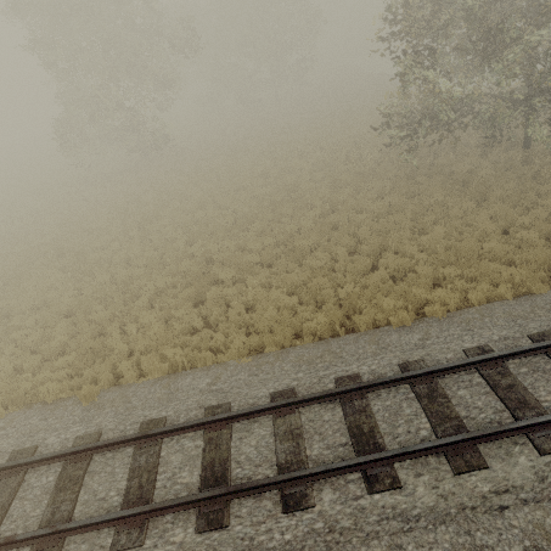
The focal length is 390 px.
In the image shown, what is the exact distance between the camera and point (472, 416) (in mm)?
6714

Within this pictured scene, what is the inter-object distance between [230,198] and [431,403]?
587 inches

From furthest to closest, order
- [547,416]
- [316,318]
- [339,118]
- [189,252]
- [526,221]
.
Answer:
[339,118] → [189,252] → [526,221] → [316,318] → [547,416]

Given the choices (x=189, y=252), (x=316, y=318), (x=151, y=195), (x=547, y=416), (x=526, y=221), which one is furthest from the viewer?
(x=151, y=195)

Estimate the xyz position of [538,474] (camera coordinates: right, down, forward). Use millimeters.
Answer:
(4015, 3043, 5688)

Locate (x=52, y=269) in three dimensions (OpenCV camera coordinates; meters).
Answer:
(-9.75, -0.25, 17.56)

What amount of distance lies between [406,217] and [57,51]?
73.5 ft

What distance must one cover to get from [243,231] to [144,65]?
16917 mm

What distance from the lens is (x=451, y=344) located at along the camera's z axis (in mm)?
8291

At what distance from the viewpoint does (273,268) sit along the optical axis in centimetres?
1385

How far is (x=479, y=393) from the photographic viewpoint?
7078mm

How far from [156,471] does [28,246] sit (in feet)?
56.7

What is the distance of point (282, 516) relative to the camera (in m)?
5.99

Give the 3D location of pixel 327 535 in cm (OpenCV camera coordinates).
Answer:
(79, 389, 567)

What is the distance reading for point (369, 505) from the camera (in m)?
5.85

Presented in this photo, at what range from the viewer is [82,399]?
30.3 ft

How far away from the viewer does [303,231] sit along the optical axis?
1544 cm

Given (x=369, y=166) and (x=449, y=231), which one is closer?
(x=449, y=231)

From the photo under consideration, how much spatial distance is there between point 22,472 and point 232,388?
14.2 feet

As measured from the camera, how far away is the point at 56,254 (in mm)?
18498

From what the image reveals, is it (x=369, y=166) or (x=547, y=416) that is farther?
(x=369, y=166)

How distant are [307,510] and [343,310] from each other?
5.65 metres

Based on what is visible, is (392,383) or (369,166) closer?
(392,383)
